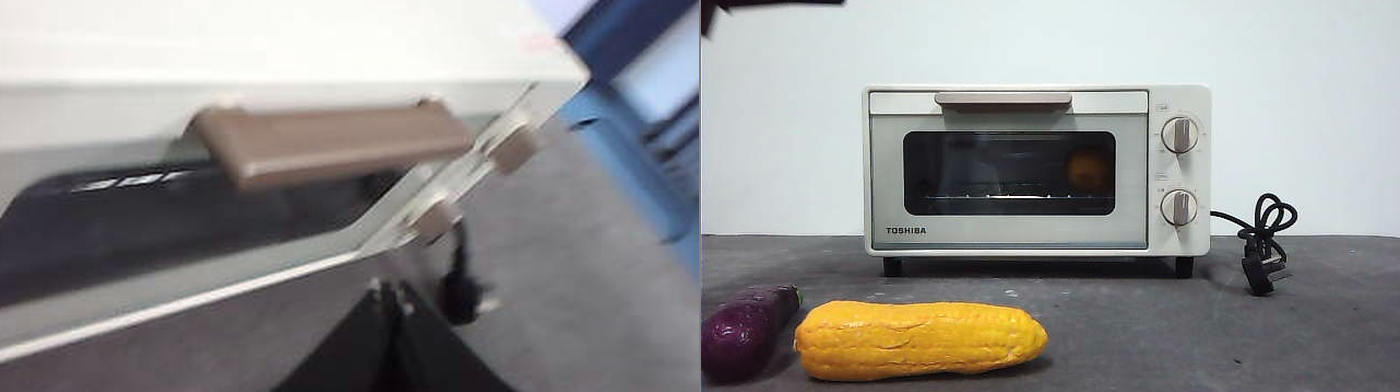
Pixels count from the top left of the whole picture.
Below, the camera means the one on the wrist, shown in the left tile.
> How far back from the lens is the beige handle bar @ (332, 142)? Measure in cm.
It's about 28.0 centimetres away.
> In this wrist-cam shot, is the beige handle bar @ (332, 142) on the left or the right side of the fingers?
Pretty sure it's left.
